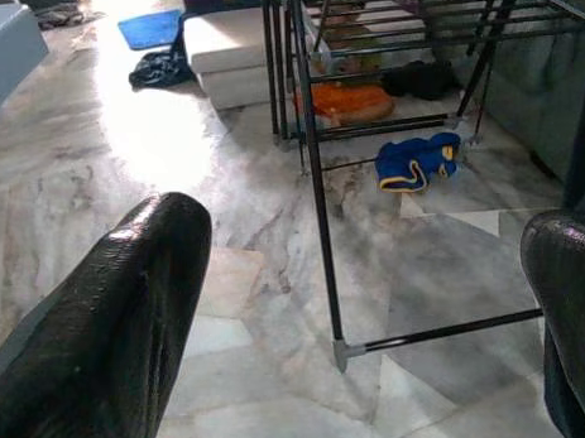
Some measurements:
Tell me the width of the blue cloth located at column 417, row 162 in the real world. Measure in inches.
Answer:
Around 9.0 inches
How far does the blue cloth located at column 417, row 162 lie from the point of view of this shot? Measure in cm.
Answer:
Around 139.4 centimeters
